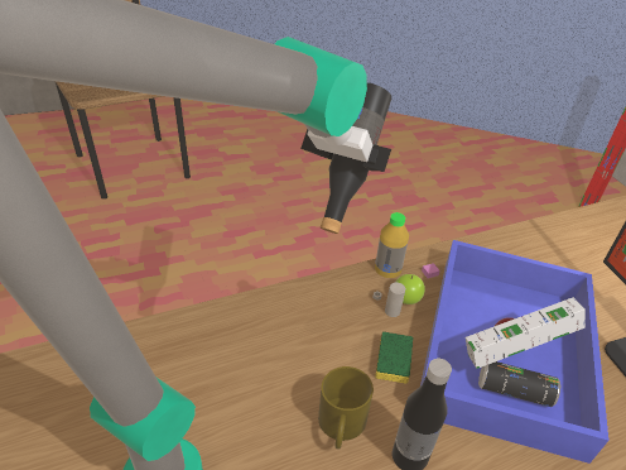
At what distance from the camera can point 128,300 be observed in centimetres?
208.8

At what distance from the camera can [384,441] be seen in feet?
2.738

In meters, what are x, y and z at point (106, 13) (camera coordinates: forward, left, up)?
(0.382, 0.132, 0.144)

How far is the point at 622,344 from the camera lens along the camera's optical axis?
0.994 meters

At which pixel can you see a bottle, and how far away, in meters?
(422, 420), 0.705 meters

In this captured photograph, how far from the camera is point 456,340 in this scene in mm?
998

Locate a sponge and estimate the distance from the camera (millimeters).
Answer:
(394, 358), 932 millimeters

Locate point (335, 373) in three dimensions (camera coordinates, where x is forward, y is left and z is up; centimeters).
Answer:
(84.1, -3.6, -22.0)

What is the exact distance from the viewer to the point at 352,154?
0.756 metres

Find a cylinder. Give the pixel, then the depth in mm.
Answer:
[395, 300], 1010 mm

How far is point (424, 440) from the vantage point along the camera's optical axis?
28.76 inches

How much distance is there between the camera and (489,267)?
111.7cm

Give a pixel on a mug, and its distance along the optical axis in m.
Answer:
(345, 394), 0.887 m

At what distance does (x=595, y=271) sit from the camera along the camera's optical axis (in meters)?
1.177
